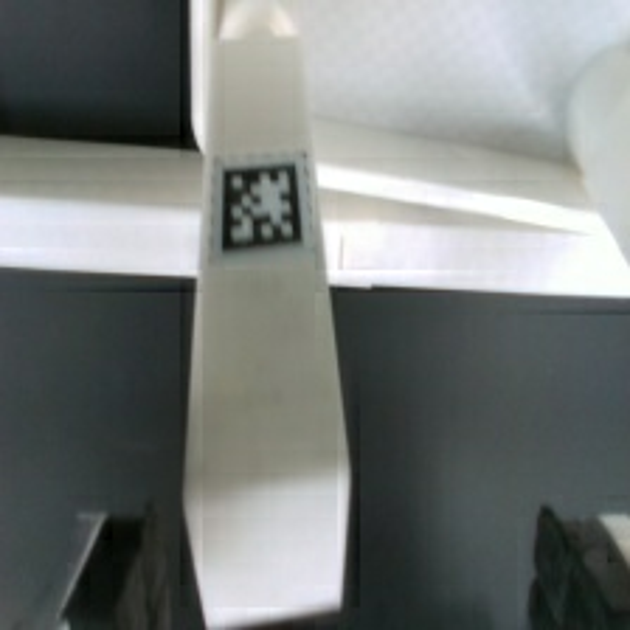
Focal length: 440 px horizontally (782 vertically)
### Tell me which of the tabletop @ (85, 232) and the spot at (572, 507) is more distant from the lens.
The spot at (572, 507)

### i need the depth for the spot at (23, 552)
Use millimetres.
304 millimetres

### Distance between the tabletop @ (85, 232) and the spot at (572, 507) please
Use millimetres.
340 millimetres

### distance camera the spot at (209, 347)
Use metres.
0.100 metres

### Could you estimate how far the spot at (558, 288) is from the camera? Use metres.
0.224 metres

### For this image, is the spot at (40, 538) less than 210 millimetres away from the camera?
No

